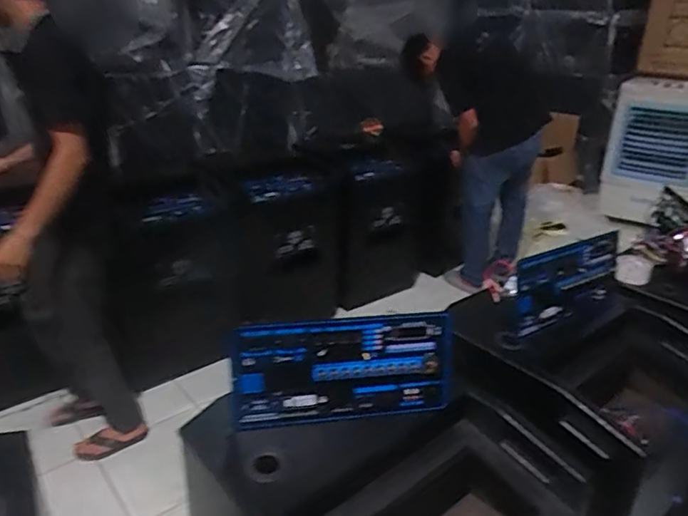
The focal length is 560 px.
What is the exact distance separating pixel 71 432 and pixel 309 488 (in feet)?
4.604

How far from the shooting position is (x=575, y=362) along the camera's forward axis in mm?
1231

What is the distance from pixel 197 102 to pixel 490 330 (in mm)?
1626

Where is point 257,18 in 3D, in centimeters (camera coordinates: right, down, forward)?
(-37.4, -102.7, 238.9)

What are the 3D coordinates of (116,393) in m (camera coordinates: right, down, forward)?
(-0.843, 0.501, 2.063)

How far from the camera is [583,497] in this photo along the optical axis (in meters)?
0.921

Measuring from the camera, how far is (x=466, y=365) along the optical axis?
116.1 centimetres

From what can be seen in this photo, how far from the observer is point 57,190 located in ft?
4.557

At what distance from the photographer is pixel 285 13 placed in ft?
7.487

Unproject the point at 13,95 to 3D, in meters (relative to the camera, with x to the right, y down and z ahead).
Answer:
(-1.138, -0.558, 1.913)

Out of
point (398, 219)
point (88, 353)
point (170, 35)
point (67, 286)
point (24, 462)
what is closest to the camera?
point (24, 462)

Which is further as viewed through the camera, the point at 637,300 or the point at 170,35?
the point at 170,35

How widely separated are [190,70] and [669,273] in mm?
1805

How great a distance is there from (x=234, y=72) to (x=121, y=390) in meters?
1.378

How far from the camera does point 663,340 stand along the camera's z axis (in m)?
1.334

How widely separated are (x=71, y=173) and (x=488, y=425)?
3.675ft

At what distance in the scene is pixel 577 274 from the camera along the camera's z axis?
1250 millimetres

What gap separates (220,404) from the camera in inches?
37.97

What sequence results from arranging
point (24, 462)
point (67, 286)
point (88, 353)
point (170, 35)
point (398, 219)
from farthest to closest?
point (398, 219) → point (170, 35) → point (88, 353) → point (67, 286) → point (24, 462)

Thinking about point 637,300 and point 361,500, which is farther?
point 637,300

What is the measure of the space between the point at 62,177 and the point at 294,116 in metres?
1.413

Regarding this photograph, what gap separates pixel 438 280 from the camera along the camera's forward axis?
2.867m
